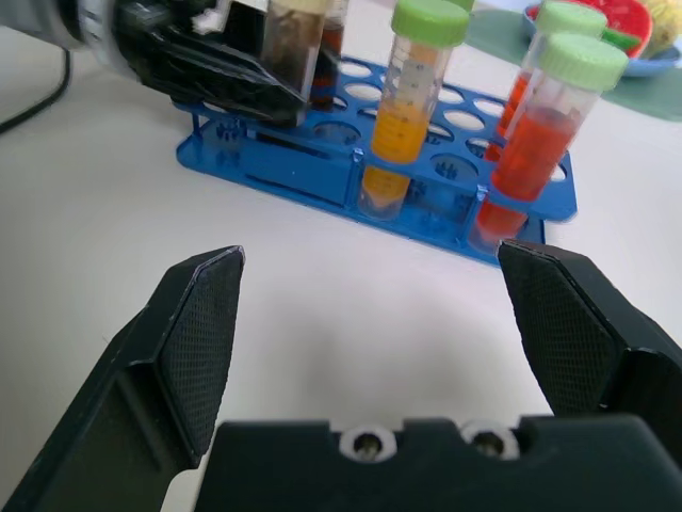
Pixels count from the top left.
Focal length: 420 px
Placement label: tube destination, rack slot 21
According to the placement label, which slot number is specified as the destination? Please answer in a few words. Rack slot 21
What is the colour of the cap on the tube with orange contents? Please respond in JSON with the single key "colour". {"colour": "green"}
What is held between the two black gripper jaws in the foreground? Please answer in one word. Nothing
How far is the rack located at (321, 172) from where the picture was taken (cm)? 23.9 centimeters
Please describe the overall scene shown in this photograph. A blue rack holding capped, transparent tubes of coloured contents stands on a white surface. The open black jaws of a gripper occupy the foreground, and another dark mechanical device reaches in from the upper left. Part of a dish with colourful items is visible in the upper right corner.
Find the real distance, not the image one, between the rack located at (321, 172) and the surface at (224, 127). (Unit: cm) 8.2 centimeters
